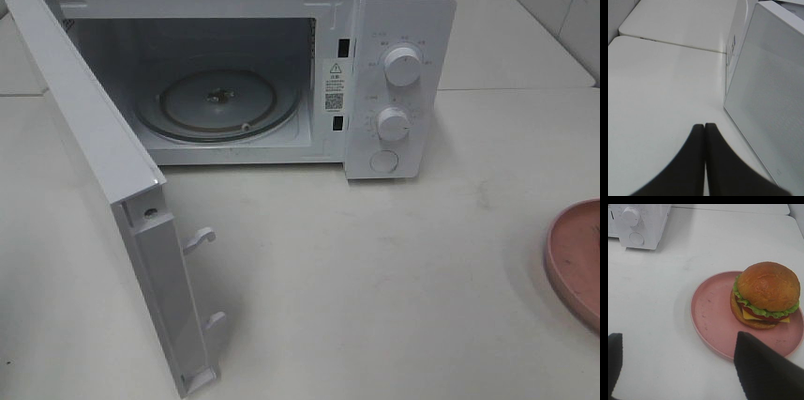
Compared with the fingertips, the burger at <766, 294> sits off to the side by 14.8 centimeters to the right.
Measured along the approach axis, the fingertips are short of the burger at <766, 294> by 21.2 centimeters.
